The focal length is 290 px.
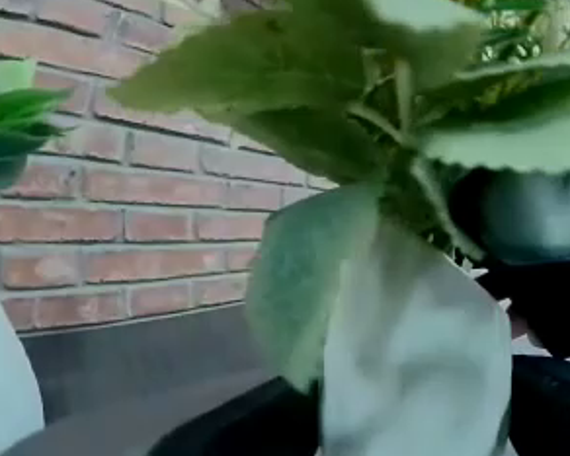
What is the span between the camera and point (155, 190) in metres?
0.509

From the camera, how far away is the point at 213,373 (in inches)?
14.40

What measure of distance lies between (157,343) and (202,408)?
165mm

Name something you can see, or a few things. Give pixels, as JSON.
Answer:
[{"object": "vase", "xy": [408, 451]}]

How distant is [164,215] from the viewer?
523 mm

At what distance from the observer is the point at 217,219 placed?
0.580 metres

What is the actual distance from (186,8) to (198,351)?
0.547 metres

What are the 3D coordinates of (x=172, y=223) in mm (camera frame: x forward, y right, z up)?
(532, -190, 8)

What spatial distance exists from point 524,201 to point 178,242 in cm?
54.4

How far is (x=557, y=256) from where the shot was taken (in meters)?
0.049

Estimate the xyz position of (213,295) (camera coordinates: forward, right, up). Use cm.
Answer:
(58.5, -13.7, -12.4)

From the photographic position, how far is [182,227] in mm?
542

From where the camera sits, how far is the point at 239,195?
1.967ft

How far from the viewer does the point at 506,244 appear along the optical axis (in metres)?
0.056
